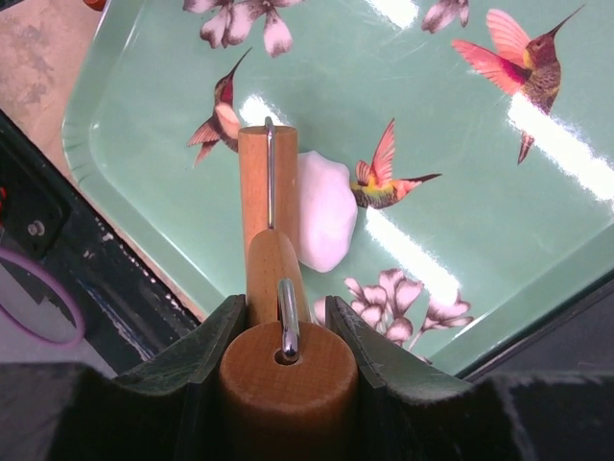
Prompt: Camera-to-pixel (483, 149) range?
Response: 21.8 centimetres

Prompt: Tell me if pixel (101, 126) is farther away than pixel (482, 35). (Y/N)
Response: Y

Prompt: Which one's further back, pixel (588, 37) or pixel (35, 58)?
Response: Pixel (35, 58)

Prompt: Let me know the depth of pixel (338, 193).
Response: 23.2 centimetres

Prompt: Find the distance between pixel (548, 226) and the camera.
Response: 21.8 centimetres

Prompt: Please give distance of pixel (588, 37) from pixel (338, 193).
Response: 13.4 centimetres

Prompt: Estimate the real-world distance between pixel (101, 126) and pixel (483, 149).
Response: 26.4 centimetres

